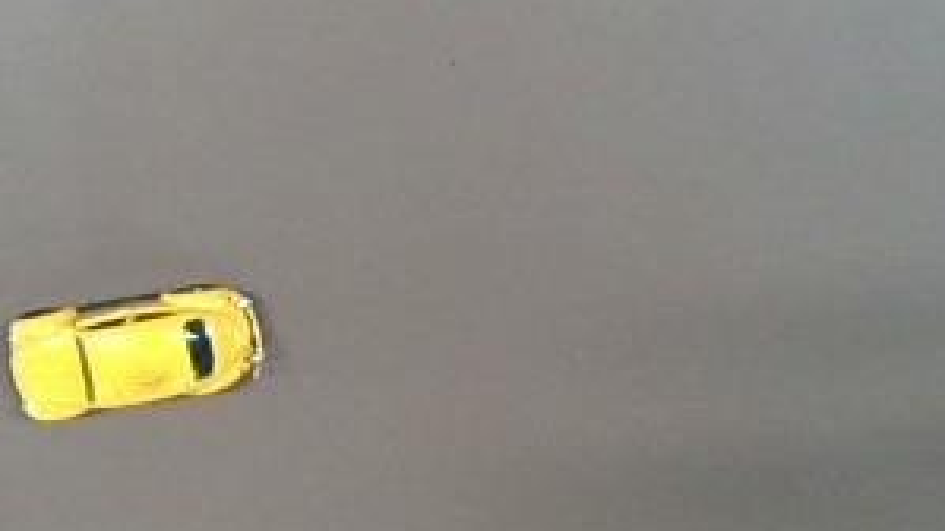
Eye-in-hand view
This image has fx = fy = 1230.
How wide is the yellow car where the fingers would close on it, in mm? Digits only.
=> 45
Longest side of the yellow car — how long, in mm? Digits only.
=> 106
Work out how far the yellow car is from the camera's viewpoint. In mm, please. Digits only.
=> 516
